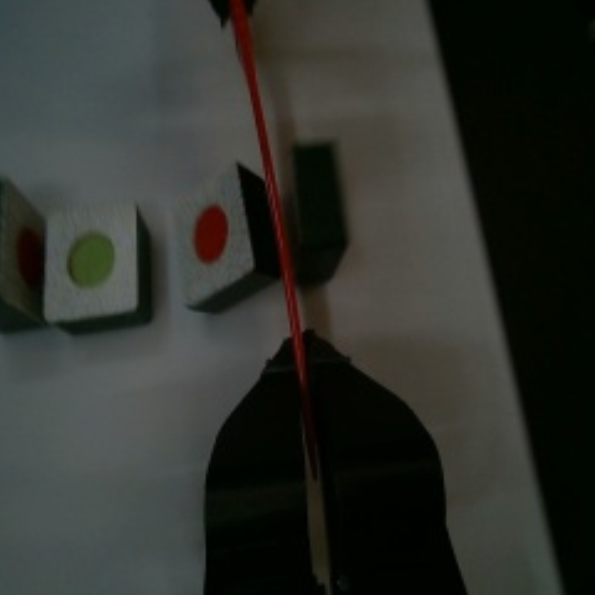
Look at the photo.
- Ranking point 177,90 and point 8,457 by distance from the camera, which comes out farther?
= point 177,90
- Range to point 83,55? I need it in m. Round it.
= 0.18
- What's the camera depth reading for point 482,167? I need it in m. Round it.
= 0.19
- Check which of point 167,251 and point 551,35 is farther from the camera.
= point 551,35
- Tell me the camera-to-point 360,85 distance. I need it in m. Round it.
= 0.19
